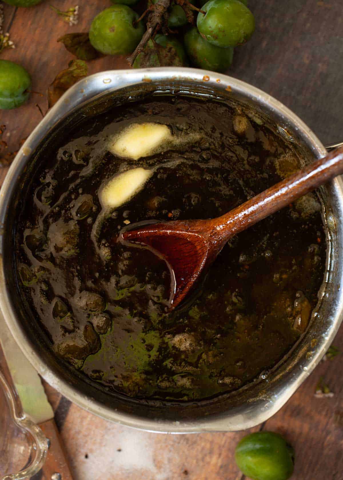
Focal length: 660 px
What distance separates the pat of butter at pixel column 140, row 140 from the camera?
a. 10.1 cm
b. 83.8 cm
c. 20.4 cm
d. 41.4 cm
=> d
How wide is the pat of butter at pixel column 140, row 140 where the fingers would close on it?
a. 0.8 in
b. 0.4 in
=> a
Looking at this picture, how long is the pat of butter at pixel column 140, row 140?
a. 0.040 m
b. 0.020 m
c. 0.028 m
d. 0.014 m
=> a
